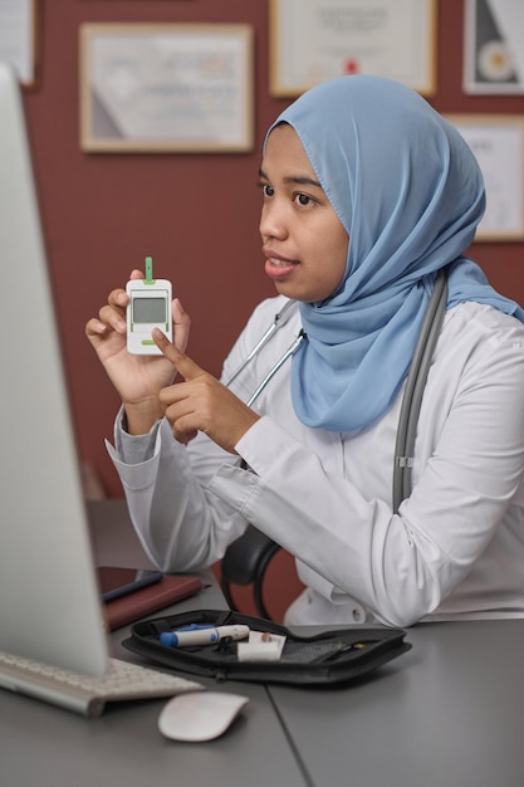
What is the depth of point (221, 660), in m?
0.940
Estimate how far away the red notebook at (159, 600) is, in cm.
120.0
